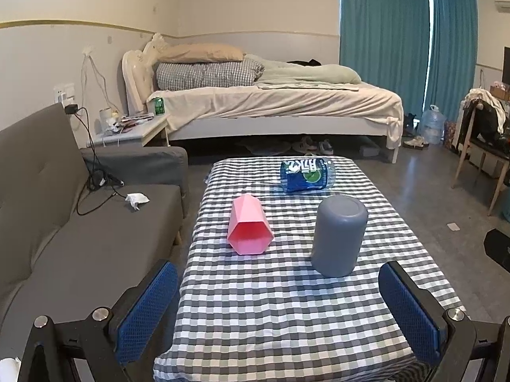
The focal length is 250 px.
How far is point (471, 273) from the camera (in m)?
0.899
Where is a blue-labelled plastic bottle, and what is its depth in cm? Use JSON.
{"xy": [301, 174], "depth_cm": 50.9}
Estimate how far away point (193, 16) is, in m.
2.423
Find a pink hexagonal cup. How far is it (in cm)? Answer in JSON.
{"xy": [250, 235], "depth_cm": 36.2}
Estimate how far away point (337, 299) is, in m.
0.303
